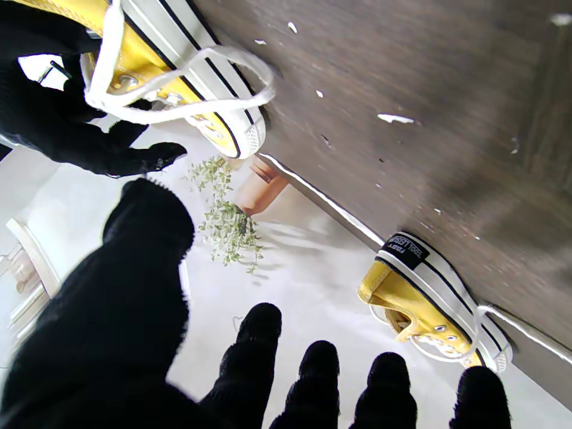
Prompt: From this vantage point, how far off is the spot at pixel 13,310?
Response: Somewhere near 28.9 inches.

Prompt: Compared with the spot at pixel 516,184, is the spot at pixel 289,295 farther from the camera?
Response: yes

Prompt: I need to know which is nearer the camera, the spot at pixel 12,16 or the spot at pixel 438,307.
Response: The spot at pixel 12,16, by the look of it.

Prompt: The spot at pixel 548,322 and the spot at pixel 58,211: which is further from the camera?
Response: The more distant is the spot at pixel 58,211.

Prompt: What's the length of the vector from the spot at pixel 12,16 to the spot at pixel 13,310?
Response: It comes to 31.4 inches.

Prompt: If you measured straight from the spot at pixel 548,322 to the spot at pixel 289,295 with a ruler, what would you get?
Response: That's roughly 15.6 inches.

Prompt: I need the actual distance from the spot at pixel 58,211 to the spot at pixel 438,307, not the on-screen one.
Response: It comes to 33.4 inches.

